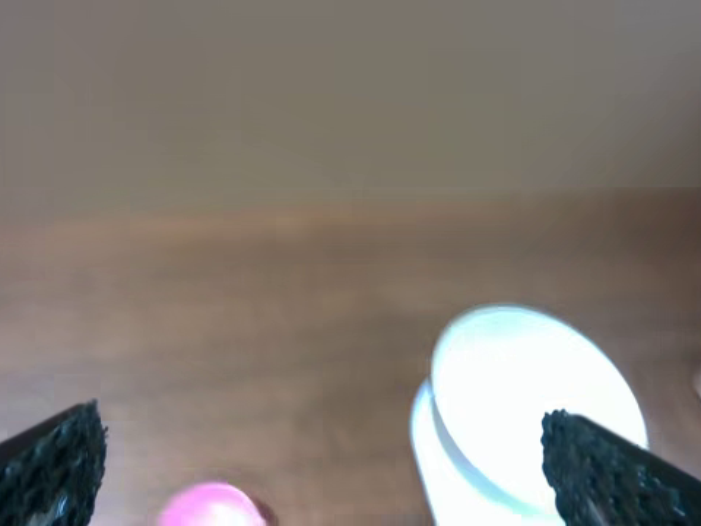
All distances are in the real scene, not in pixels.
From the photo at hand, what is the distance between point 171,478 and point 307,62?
1.339ft

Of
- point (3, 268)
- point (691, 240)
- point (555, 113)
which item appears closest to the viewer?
point (3, 268)

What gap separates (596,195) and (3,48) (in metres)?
0.762

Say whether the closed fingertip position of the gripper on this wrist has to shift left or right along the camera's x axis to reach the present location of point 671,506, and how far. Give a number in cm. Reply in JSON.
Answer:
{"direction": "right", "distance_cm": 4.8}

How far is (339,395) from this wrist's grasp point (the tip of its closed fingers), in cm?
37.4

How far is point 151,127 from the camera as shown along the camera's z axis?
19.36 inches

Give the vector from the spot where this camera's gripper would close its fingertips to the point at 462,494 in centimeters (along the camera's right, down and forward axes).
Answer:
(9.4, 15.3, 28.7)

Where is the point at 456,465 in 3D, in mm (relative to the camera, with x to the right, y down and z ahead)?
(83, 159, 372)

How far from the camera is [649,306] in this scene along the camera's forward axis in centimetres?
59.4

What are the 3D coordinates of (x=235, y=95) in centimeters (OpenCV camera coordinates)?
(-11.9, -17.4, 48.8)

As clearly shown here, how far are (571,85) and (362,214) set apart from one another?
0.300 meters

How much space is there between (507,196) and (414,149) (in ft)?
0.606

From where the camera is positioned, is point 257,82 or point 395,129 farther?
point 395,129

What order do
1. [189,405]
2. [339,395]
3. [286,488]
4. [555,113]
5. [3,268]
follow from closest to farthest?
[286,488] < [189,405] < [339,395] < [3,268] < [555,113]

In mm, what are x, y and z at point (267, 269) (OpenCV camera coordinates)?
(-96, 8, 548)

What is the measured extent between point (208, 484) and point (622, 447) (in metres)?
0.382

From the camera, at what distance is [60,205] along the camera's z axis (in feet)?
1.758

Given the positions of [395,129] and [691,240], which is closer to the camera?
[395,129]

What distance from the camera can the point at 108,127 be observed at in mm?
480

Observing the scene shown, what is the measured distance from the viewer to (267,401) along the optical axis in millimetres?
443

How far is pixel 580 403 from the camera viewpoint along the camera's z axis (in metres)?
0.418

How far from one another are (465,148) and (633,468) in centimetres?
58.6

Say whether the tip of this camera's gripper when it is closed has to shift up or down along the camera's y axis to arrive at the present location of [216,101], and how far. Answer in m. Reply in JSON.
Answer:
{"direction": "up", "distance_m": 0.202}

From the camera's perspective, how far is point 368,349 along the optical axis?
0.495 metres

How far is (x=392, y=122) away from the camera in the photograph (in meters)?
0.562

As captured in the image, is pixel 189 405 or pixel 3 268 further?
pixel 3 268

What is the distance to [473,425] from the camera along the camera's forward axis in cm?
36.5
